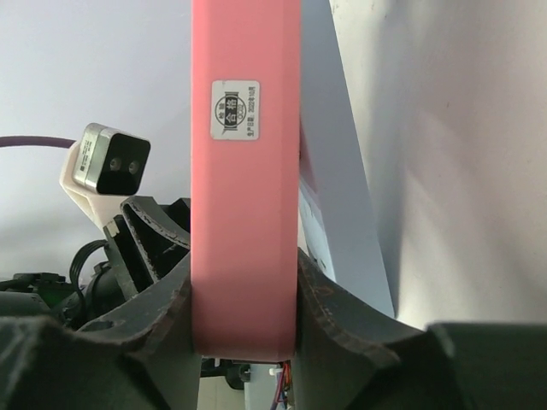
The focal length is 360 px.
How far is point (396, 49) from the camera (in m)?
0.18
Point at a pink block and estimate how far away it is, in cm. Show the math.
Position in the image: (245, 32)
Endpoints: (191, 181), (297, 181)
Apparent span = 297 − 191 = 106 px
Physical span ≈ 2.9 cm
Depth = focal length × physical span / apparent span = 360 × 2.9 / 106 = 9.8 cm
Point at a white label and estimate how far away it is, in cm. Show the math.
Position in the image: (235, 93)
Endpoints: (235, 80), (235, 139)
Apparent span = 139 − 80 = 59 px
Physical span ≈ 1.6 cm
Depth = focal length × physical span / apparent span = 360 × 1.6 / 59 = 9.8 cm
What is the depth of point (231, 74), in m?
0.10
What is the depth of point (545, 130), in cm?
9.6
